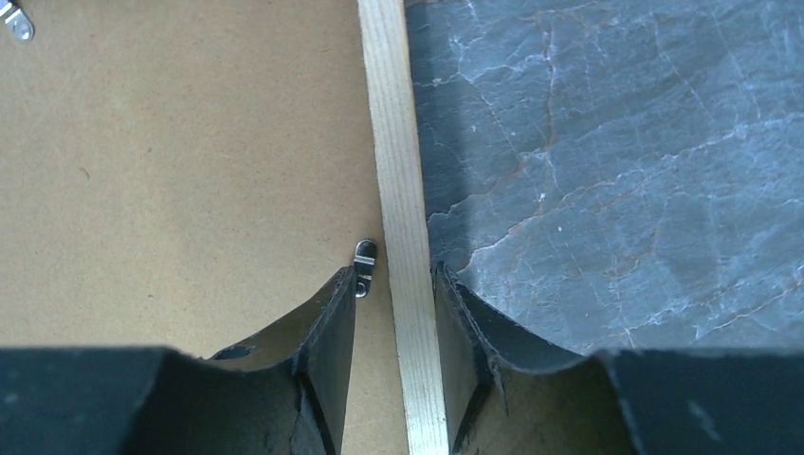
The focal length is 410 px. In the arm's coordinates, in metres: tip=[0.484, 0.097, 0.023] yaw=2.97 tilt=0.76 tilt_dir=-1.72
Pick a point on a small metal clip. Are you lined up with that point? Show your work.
Small metal clip: at (367, 246)
Spot straight below the gripper: (395, 274)
Offset right in the image ≈ -0.011 m
Offset up in the image ≈ 0.009 m
Image right, in the arm's axes = (cos(yaw), sin(yaw)) = (cos(2.97), sin(2.97)) = (-0.985, 0.171)
Image up, in the arm's axes = (-sin(yaw), cos(yaw)) = (-0.171, -0.985)
Move = offset right × image right + offset up × image up = -0.011 × (-0.985, 0.171) + 0.009 × (-0.171, -0.985) = (0.009, -0.011) m
Goal = tip + move = (0.484, 0.097) + (0.009, -0.011) = (0.493, 0.086) m
Length of the move = √(0.009² + (-0.011)²) = 0.014 m
Lined up (within 0.02 m)? 0.014 < 0.02, so yes
